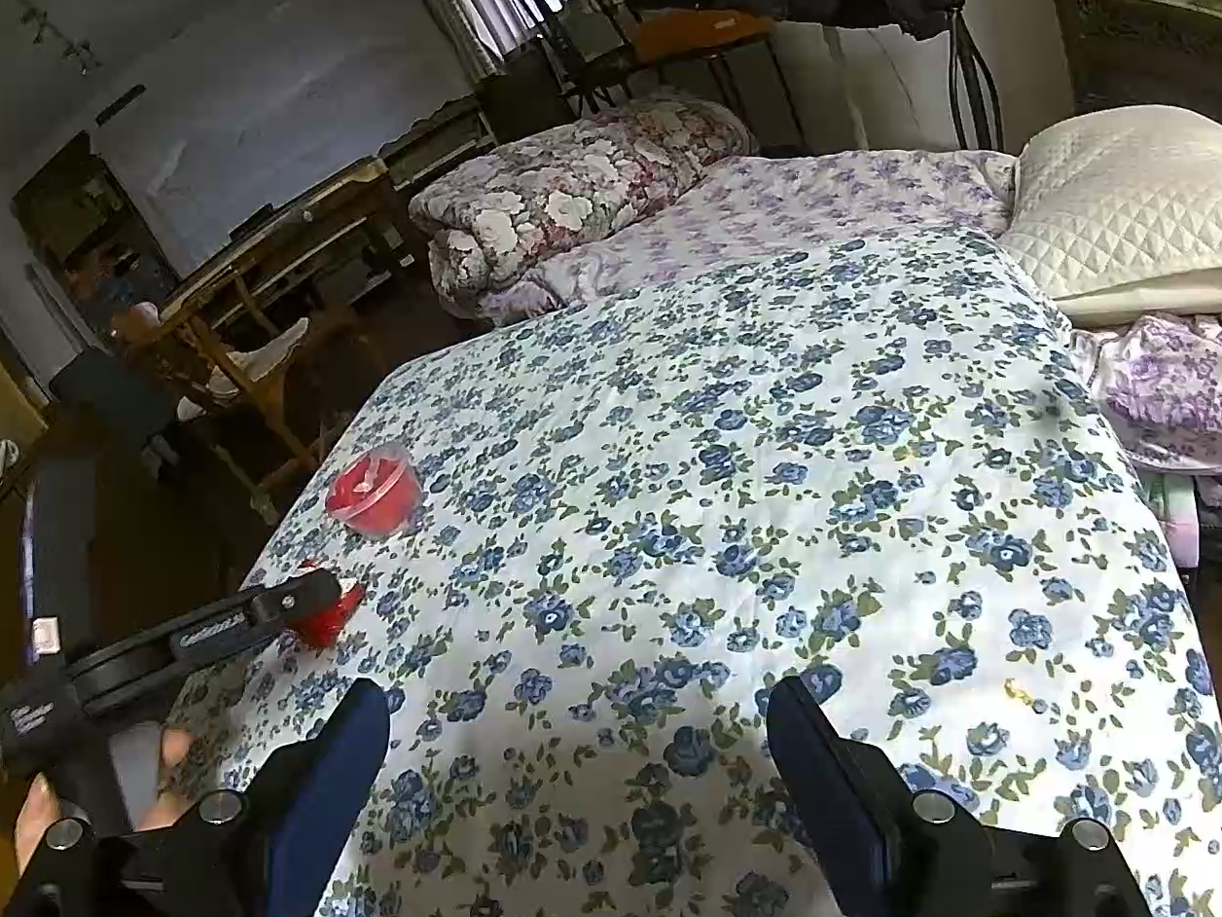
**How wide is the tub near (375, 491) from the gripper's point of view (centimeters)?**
4.8 cm

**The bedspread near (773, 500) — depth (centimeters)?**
21.9 cm

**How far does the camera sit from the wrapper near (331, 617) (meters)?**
0.268 m

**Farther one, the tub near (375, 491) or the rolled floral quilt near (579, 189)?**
the rolled floral quilt

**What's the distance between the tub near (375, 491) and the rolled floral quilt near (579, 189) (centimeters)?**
110.6 cm

